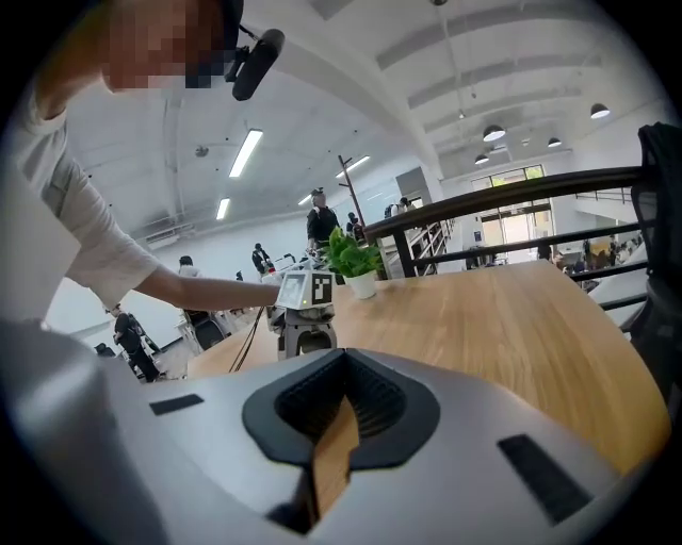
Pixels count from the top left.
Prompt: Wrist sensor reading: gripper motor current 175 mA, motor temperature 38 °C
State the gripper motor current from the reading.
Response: 175 mA

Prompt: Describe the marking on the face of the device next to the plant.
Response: A black-and-white square marker pattern

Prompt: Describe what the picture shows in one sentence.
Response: A fisheye view over a gripper's dark jaws shows a wooden table with a potted plant, a person reaching toward a device beside it, and other people in a large white room with a vaulted ceiling.

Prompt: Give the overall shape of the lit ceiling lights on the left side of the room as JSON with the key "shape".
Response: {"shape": "long rectangle"}

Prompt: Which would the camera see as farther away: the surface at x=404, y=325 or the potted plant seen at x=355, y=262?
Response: The potted plant seen at x=355, y=262.

